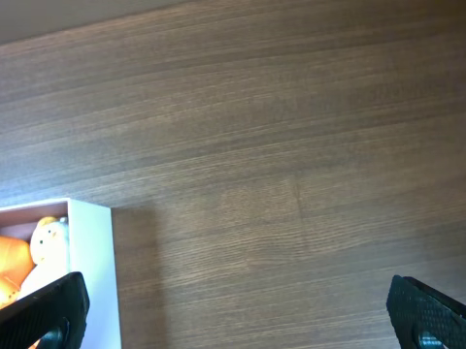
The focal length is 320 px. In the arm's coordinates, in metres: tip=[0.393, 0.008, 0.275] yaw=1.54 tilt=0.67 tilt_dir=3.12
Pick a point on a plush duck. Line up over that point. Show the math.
Plush duck: pixel (50, 234)
Where the gripper would land: (248, 260)
Offset right in the picture ≈ -0.222 m
Offset up in the picture ≈ 0.027 m
Picture right, in the arm's axes = (cos(yaw), sin(yaw)) = (cos(1.54), sin(1.54)) = (0.031, 1.000)
Picture up, in the arm's axes = (-sin(yaw), cos(yaw)) = (-1.000, 0.031)
Move = offset right × picture right + offset up × picture up = -0.222 × (0.031, 1.000) + 0.027 × (-1.000, 0.031) = (-0.034, -0.221) m
Target = tip + move = (0.393, 0.008) + (-0.034, -0.221) = (0.359, -0.213) m
Distance to move = √((-0.034)² + (-0.221)²) = 0.224 m
Lined up already (within 0.02 m)? 0.224 ≥ 0.02, so no
